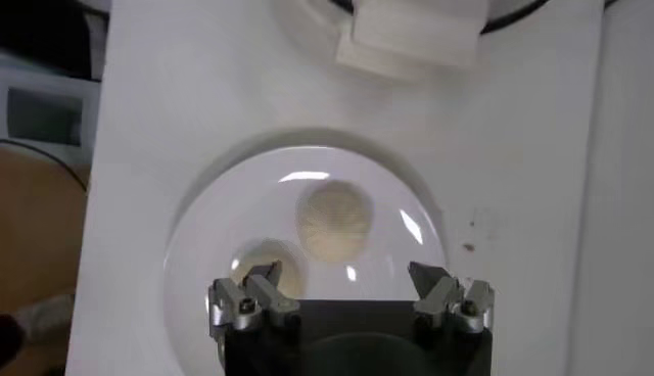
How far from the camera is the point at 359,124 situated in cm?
39.7

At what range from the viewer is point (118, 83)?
367 millimetres

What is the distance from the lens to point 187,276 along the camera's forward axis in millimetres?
360

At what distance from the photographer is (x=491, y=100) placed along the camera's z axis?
0.414 meters

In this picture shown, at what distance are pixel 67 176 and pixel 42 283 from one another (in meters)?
0.325

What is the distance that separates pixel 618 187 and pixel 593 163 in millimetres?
46

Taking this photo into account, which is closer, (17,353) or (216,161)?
(216,161)

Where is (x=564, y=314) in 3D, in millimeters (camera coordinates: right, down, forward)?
(303, 161, 429)

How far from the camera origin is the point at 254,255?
378mm

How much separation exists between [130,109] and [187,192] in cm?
11.0

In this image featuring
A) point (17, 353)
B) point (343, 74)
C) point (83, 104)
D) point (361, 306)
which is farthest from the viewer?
point (17, 353)

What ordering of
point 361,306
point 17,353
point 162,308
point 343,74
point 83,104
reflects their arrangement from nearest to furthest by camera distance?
point 361,306, point 162,308, point 343,74, point 83,104, point 17,353

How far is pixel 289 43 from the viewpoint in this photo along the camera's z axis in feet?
1.266

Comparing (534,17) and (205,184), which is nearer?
(205,184)

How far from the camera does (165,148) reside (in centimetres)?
37.3

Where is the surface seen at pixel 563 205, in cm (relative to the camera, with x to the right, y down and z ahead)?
(29.9, 2.1, 42.7)

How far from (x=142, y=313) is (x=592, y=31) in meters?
0.647

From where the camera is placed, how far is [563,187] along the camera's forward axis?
0.426m

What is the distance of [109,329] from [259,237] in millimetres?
191

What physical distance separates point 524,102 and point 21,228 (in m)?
1.289

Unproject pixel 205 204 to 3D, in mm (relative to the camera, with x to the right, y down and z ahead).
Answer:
(-133, 16, 357)

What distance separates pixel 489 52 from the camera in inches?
16.29
